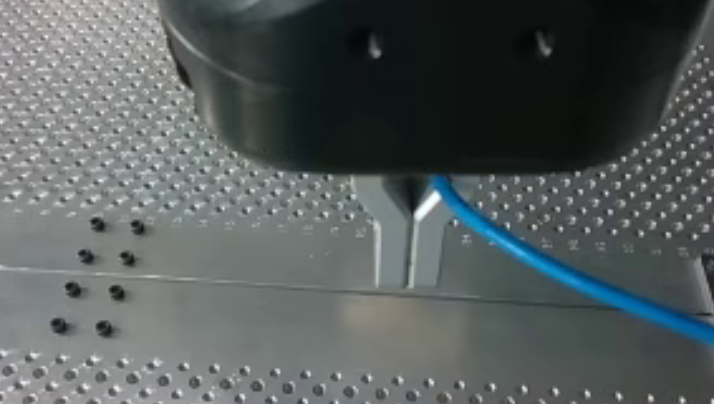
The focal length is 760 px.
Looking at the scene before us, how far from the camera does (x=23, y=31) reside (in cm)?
73.5

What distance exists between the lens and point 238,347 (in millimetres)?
505

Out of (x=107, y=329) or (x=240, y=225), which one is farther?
(x=240, y=225)

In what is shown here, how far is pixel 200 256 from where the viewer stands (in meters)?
0.556

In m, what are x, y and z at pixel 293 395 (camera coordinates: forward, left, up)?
(0.483, 0.040, -0.123)

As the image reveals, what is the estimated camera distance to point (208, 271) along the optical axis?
54.8cm

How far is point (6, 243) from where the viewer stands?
560 millimetres

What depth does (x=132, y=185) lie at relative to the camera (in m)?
0.604

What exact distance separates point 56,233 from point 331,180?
211mm

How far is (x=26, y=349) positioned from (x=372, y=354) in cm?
22.7

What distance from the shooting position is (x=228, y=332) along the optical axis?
0.513 metres

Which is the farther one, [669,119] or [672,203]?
[669,119]

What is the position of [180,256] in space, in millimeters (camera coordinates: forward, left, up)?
(556, 129, -40)

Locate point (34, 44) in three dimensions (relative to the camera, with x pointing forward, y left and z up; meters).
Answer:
(0.723, 0.302, 0.147)

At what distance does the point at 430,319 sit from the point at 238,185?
19.1cm

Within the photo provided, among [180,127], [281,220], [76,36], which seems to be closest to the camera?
[281,220]

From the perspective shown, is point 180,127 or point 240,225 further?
point 180,127

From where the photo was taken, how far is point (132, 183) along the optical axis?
0.605 m

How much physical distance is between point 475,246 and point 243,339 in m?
0.185

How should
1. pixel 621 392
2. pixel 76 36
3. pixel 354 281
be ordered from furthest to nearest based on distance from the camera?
pixel 76 36
pixel 354 281
pixel 621 392

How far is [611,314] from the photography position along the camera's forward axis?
1.745ft

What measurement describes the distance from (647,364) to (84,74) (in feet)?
1.723

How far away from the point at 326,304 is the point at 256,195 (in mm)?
118
